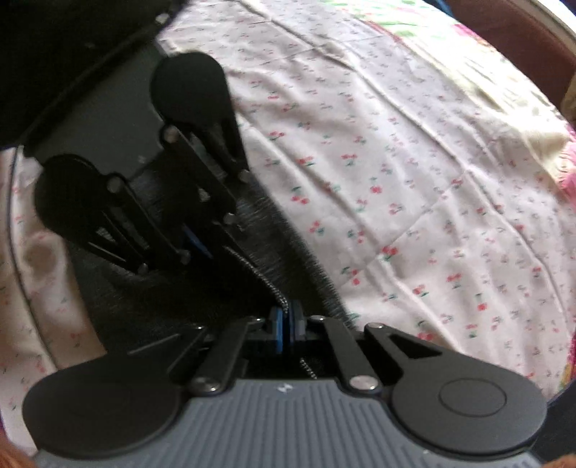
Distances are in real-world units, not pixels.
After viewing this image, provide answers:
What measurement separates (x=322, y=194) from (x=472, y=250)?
0.166m

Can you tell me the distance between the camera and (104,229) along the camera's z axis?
0.097 metres

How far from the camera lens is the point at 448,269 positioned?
0.211 m

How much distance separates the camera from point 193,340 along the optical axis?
7.5 cm

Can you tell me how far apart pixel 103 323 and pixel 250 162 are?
170mm

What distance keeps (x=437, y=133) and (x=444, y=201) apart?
11.6 cm

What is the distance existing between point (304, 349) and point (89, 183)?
0.106 m

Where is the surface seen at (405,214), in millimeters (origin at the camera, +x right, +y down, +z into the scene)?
(109, -24, 222)

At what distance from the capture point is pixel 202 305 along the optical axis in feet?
0.469

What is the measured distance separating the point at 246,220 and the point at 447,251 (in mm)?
188

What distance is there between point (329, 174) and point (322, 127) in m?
0.061

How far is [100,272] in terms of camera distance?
0.149 meters

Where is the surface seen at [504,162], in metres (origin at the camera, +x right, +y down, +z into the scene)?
(0.335, -0.121, 0.290)

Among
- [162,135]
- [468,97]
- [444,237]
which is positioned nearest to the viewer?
[162,135]

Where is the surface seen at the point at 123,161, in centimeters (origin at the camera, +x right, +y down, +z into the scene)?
(-6.5, -3.3, 9.2)

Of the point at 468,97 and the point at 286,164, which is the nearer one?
the point at 286,164

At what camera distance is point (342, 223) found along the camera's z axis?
206 millimetres

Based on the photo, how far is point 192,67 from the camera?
91 mm

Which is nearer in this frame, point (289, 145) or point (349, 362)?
point (349, 362)

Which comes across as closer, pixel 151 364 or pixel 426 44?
pixel 151 364

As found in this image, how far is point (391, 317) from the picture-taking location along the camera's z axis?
18.5 centimetres

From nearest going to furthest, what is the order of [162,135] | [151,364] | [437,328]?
[151,364], [162,135], [437,328]

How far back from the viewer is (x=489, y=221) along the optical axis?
9.58 inches
